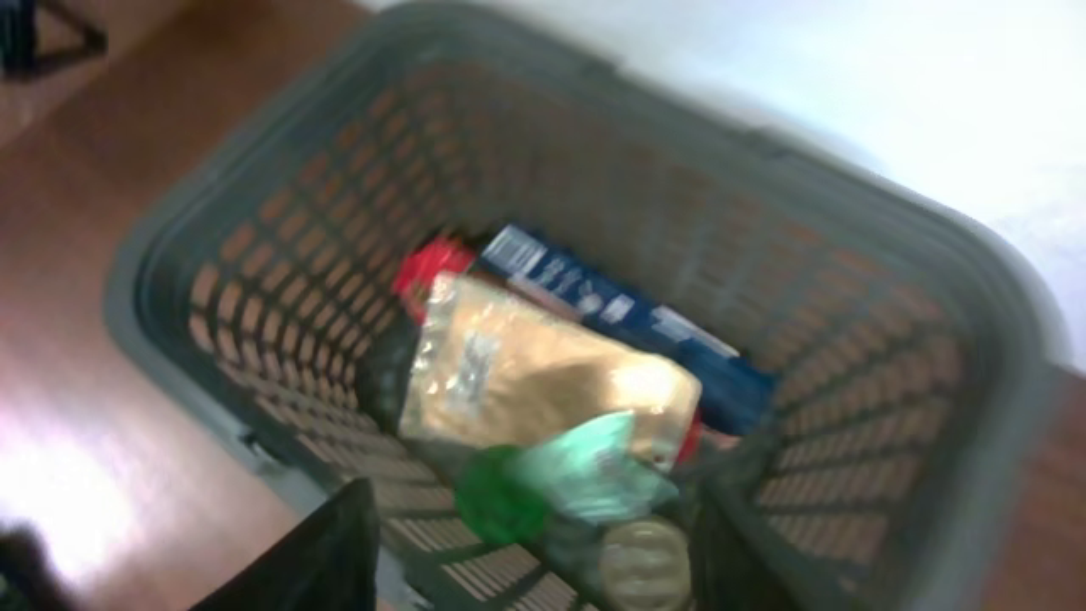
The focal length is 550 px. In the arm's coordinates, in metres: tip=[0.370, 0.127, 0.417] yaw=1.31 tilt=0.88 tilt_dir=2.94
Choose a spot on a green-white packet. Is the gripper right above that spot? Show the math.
Green-white packet: at (632, 489)
Going straight down, the gripper lands at: (571, 555)
Error right in the image ≈ 0.046 m
Error up in the image ≈ 0.042 m
Image right, in the arm's axes = (cos(yaw), sin(yaw)) = (cos(1.31), sin(1.31)) = (0.258, 0.966)
Image up, in the arm's axes = (-sin(yaw), cos(yaw)) = (-0.966, 0.258)
Move = error right × image right + error up × image up = 0.046 × (0.258, 0.966) + 0.042 × (-0.966, 0.258) = (-0.029, 0.055) m
Goal = tip + move = (0.370, 0.127) + (-0.029, 0.055) = (0.341, 0.182) m
Length of the move = √((-0.029)² + 0.055²) = 0.062 m
Lined up (within 0.02 m)? 0.062 ≥ 0.02, so no
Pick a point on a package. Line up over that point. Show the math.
Package: at (518, 374)
Going straight down, the gripper lands at: (571, 555)
Error right in the image ≈ -0.040 m
Error up in the image ≈ 0.136 m
Image right, in the arm's axes = (cos(yaw), sin(yaw)) = (cos(1.31), sin(1.31)) = (0.258, 0.966)
Image up, in the arm's axes = (-sin(yaw), cos(yaw)) = (-0.966, 0.258)
Move = error right × image right + error up × image up = -0.040 × (0.258, 0.966) + 0.136 × (-0.966, 0.258) = (-0.142, -0.004) m
Goal = tip + move = (0.370, 0.127) + (-0.142, -0.004) = (0.228, 0.123) m
Length of the move = √((-0.142)² + (-0.004)²) = 0.142 m
Lined up already (within 0.02 m)? 0.142 ≥ 0.02, so no
